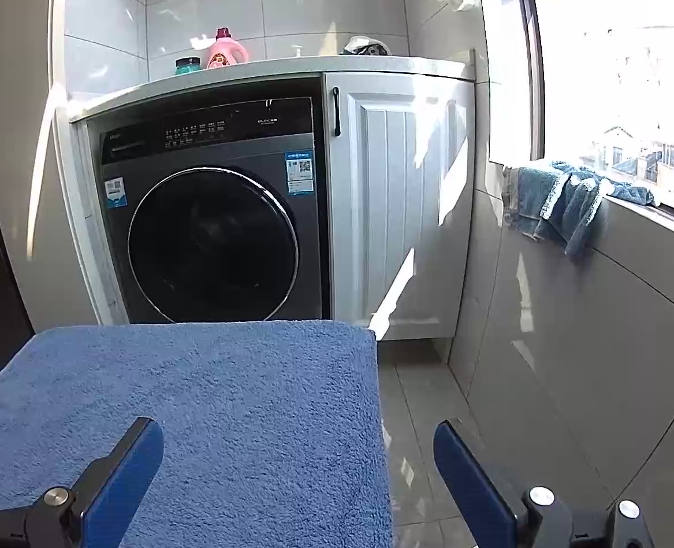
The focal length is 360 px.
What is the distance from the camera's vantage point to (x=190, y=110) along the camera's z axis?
79.9cm

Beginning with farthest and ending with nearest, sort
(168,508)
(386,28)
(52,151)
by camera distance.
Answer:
(386,28) > (52,151) > (168,508)

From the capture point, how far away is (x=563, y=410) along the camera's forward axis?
0.540 m

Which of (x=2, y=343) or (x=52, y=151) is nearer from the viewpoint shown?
(x=52, y=151)

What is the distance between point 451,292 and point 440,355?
0.274 metres

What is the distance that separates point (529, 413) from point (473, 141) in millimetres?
699

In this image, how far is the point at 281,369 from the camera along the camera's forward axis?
415 millimetres

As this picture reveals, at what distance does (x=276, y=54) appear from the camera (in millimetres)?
1276

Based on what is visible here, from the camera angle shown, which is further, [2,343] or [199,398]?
[2,343]

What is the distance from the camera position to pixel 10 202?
2.343ft

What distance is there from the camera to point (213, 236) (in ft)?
2.888

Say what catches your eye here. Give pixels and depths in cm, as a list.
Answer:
- floor (426,414): 96.2 cm

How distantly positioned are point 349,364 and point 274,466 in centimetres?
16.7

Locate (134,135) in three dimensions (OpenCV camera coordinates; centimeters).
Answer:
(-51.9, -39.0, 78.6)

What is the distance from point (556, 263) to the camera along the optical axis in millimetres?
590

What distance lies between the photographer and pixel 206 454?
29.2 cm

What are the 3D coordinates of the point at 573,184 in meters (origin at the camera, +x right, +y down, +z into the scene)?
(0.415, -0.171, 0.511)

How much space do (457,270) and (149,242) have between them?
0.887m
